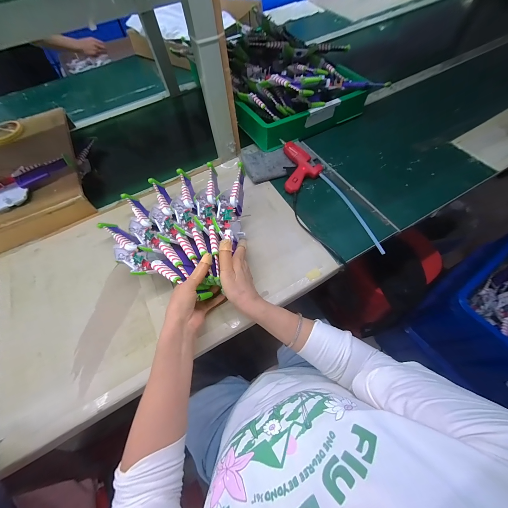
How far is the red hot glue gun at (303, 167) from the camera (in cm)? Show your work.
Edge pixels: (291, 141), (291, 193)
True size ≈ 13.3 cm
Size in the image = 193 - 141 = 52 px
Focal length ≈ 230 px
Distance = focal length · true size / size in the image = 230 · 13.3 / 52 = 58.8 cm
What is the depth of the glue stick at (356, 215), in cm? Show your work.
Edge pixels: (321, 172), (385, 253)
True size ≈ 24.0 cm
Size in the image = √((385 - 321)² + (253 - 172)²) = 103 px
Distance = focal length · true size / size in the image = 230 · 24.0 / 103 = 53.6 cm
